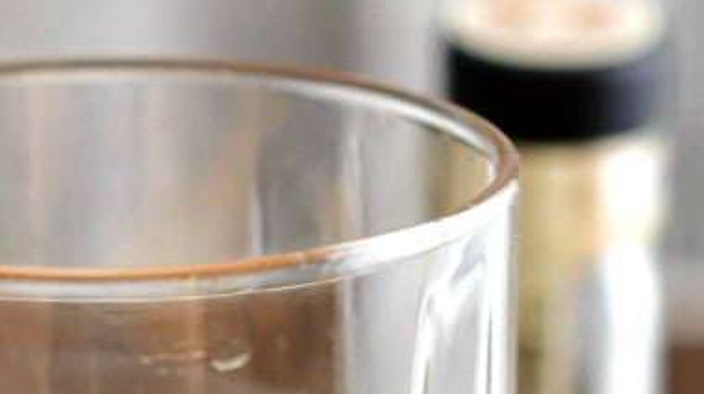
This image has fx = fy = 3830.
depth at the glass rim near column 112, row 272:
37.5 centimetres
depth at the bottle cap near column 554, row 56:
55.2 centimetres
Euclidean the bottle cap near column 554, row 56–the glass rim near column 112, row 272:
19.5 centimetres
